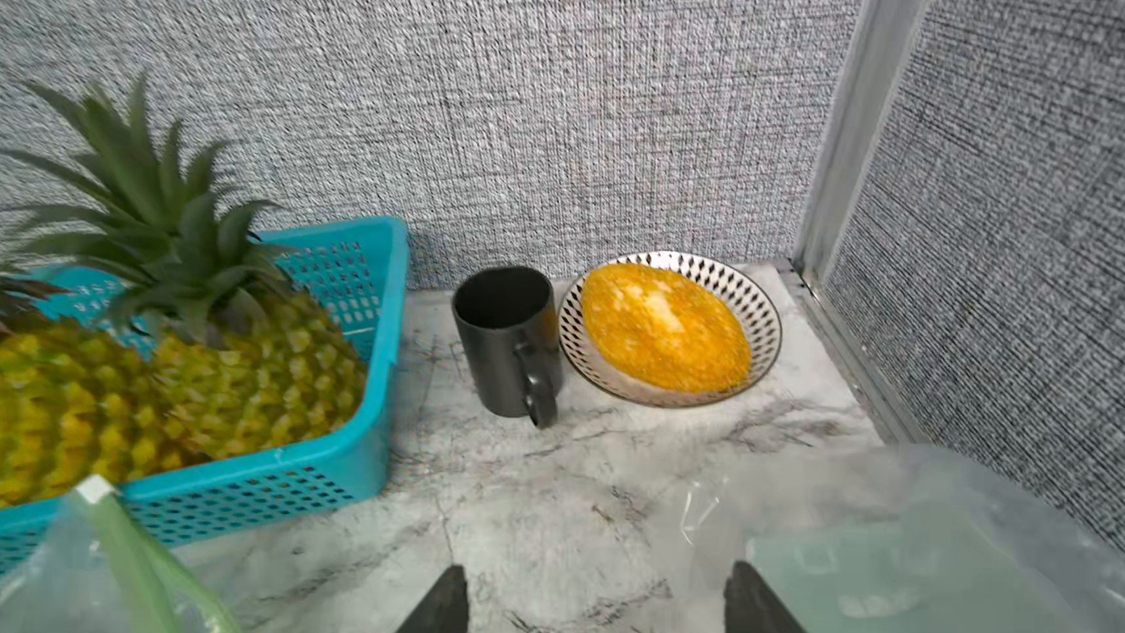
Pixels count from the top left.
**If the image were mirrored left-to-right, which side would the black mug at [503, 301] be on relative to the pineapple at [257, 364], left or right?**
left

**If the pineapple at [257, 364] were pushed directly away from the black mug at [503, 301], would it move to the right or left in the image?**
left

